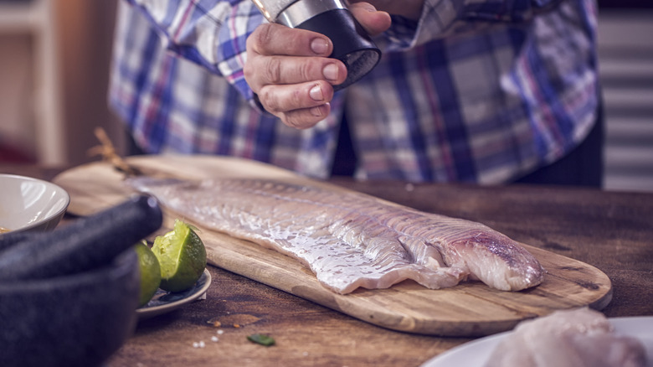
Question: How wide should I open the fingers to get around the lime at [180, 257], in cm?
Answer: 5.0cm

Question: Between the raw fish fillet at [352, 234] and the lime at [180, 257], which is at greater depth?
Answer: The raw fish fillet

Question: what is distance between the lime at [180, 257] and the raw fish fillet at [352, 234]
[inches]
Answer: 7.0in

